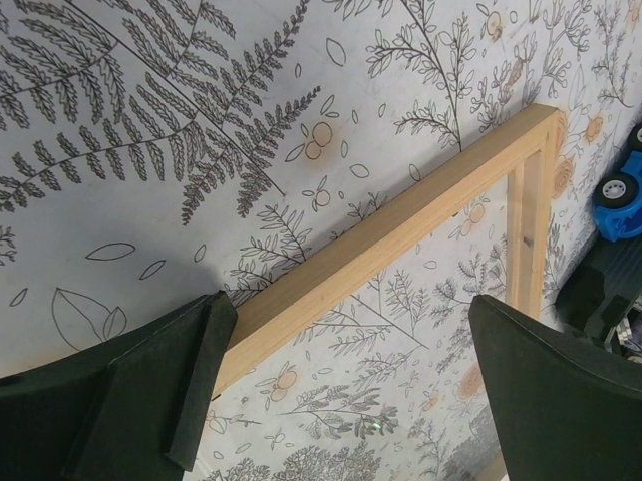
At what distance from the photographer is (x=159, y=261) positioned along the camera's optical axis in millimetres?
136

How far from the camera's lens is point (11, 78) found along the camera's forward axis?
0.10m

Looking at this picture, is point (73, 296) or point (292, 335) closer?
point (73, 296)

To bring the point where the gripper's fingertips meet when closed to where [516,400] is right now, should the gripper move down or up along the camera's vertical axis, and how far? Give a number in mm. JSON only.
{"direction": "down", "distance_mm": 20}

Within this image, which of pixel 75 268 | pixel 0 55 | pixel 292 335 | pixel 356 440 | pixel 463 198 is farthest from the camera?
pixel 356 440

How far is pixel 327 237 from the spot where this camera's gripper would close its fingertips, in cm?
3.3

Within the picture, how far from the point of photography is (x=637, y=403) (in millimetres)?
59

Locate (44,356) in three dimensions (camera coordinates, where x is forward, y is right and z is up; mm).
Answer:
(128, -79, -33)

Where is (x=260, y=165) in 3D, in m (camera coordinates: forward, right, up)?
(0.142, -0.019, 0.024)

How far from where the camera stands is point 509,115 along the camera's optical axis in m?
0.21

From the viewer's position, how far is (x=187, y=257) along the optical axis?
14.1 cm

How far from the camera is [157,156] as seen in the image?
0.12m

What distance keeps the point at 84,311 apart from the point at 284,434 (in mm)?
121

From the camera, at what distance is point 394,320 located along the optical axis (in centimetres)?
22.4

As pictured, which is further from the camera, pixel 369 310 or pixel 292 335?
pixel 369 310

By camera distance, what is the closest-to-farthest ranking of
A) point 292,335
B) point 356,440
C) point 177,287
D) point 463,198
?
point 177,287 → point 292,335 → point 463,198 → point 356,440

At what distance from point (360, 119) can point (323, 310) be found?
7.4 cm

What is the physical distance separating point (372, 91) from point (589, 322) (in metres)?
0.28

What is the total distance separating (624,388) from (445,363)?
0.23 m

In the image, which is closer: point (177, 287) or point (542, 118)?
point (177, 287)

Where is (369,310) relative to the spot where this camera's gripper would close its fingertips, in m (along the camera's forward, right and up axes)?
(0.060, 0.015, -0.014)

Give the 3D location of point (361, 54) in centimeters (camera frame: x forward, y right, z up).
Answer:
(14.6, 1.4, 6.3)

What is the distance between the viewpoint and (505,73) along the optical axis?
194 millimetres

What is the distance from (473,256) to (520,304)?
7.8 cm

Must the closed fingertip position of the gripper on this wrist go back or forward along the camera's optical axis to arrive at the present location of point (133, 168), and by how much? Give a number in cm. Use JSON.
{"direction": "back", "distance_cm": 2.8}

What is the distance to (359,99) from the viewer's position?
154mm
